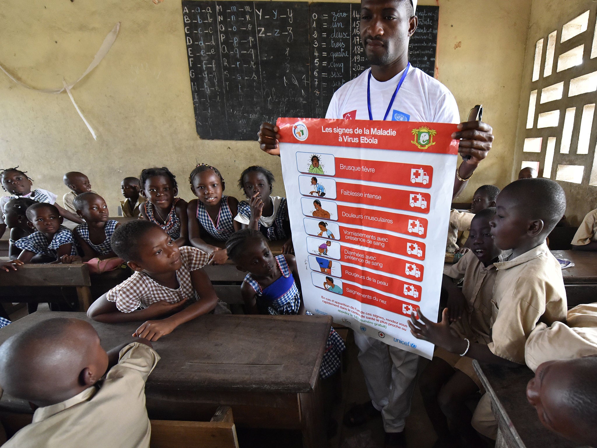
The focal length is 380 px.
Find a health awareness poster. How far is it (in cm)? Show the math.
Location: (370, 218)
Edge pixels: (354, 120), (390, 344)
Apparent span = sqrt((390 - 354)^2 + (344 - 120)^2) = 227 px
Physical span: about 73.6 cm
Distance = focal length * physical span / apparent span = 380 * 73.6 / 227 = 123.2 cm
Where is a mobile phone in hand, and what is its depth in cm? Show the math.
Location: (474, 117)
Edge pixels: (464, 159), (478, 104)
Apparent span = sqrt((478 - 464)^2 + (159 - 104)^2) = 57 px
Physical span: about 15.4 cm
Distance = focal length * physical span / apparent span = 380 * 15.4 / 57 = 102.7 cm
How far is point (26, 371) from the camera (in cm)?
91.7
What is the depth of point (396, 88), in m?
1.341
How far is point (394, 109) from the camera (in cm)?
134.7
